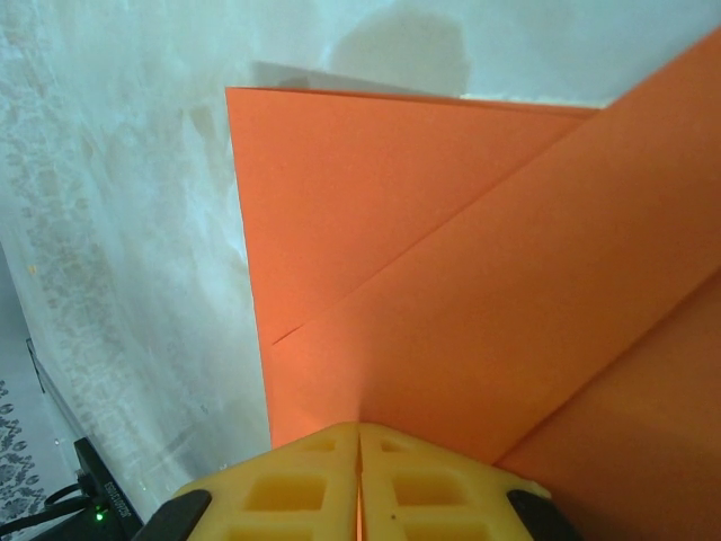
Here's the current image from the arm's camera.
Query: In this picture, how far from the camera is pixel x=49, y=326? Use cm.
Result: 36.6 centimeters
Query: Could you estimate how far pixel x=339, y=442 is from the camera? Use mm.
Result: 79 millimeters
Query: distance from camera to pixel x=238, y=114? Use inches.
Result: 3.4 inches
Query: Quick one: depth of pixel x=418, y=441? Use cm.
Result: 7.9 centimeters
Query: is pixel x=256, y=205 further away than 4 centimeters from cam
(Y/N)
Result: Y
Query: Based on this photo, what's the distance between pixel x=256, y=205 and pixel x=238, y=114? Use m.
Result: 0.018 meters
